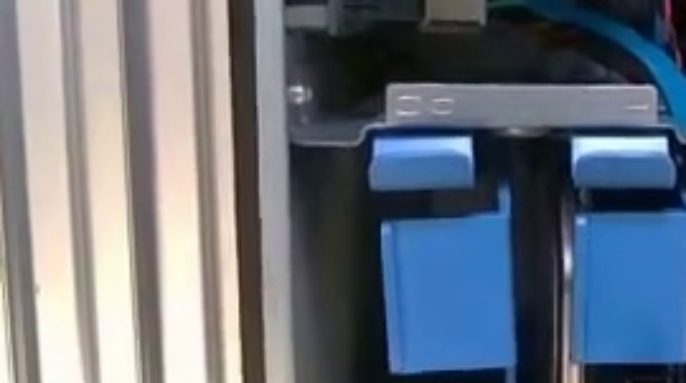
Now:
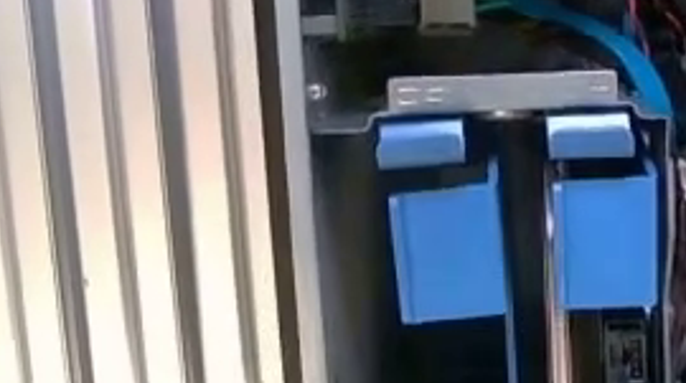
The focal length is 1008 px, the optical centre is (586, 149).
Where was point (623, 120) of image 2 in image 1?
[662, 145]
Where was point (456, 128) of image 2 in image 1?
[464, 145]
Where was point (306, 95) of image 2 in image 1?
[287, 97]
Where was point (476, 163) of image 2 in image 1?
[485, 188]
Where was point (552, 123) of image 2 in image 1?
[578, 145]
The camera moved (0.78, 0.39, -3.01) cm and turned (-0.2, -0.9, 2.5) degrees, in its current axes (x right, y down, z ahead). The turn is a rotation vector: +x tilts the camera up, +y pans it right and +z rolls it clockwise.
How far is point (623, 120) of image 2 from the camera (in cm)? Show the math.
Same point in image 1: (662, 145)
Lens distortion: small
With the camera's turn undone = (662, 145) rotated by (0.2, 0.9, -2.5) degrees = (678, 138)
Shift in x = 678 - 623 = 55 px
Pixels from centre = 678 - 586 = 92 px
Depth = (focal length * move right - pixels from centre * move ahead) / shift = (1008 * 0.78 - 92 * (-3.01)) / 55 = (786.24 - (-276.92)) / 55 = 1063.16 / 55 = 19.3 cm
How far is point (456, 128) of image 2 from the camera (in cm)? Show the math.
Same point in image 1: (464, 145)
Lens distortion: small
With the camera's turn undone = (464, 145) rotated by (0.2, 0.9, -2.5) degrees = (480, 146)
Shift in x = 480 - 456 = 24 px
Pixels from centre = 480 - 586 = -106 px
Depth = (focal length * move right - pixels from centre * move ahead) / shift = (1008 * 0.78 - (-106) * (-3.01)) / 24 = (786.24 - 319.06) / 24 = 467.18 / 24 = 19.5 cm
